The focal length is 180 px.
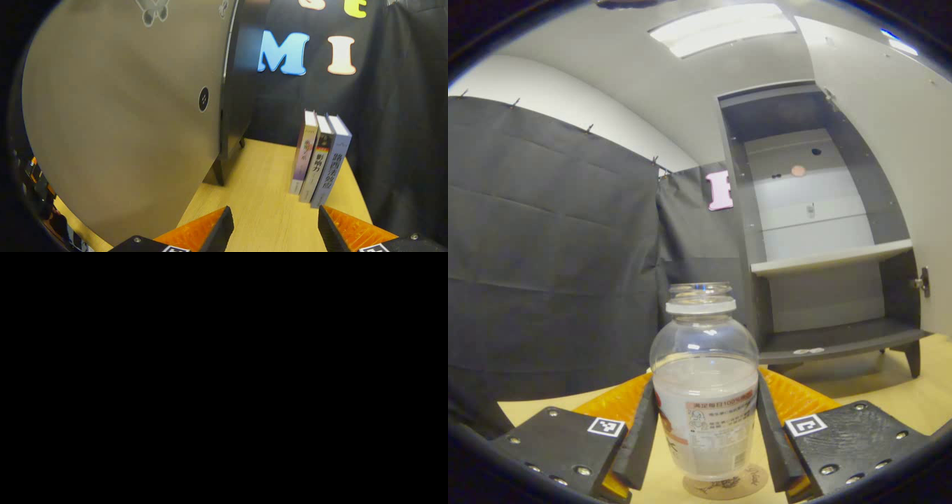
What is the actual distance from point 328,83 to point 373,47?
425 mm

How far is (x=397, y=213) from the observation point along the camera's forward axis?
0.414 metres

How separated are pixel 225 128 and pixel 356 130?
2.448 ft

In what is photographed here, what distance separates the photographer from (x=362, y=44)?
0.686 m

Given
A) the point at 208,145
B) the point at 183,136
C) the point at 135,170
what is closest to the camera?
the point at 135,170

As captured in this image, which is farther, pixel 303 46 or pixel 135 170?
pixel 303 46

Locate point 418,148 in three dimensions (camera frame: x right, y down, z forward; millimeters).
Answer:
(770, 105, 389)

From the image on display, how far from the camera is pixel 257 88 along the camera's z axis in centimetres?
88.4

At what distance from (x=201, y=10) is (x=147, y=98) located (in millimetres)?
156

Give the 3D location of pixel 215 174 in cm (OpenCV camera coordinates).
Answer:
(-2.9, 16.2, 50.9)

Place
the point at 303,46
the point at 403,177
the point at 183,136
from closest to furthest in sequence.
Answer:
the point at 183,136
the point at 403,177
the point at 303,46

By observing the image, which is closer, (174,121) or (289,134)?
(174,121)

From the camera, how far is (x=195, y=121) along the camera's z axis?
0.291m

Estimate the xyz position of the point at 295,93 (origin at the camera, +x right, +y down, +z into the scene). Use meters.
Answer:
(0.353, -0.193, 0.835)

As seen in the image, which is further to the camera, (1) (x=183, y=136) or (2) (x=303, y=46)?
(2) (x=303, y=46)

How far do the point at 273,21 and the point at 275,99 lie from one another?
1.777 feet

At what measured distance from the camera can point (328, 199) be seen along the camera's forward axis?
1.335 ft

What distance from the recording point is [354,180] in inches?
18.22

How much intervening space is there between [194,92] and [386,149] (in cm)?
84.9

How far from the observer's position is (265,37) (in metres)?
0.855

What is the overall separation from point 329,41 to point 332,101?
15.88 inches

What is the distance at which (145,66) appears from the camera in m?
0.155

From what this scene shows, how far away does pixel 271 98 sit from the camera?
869 millimetres
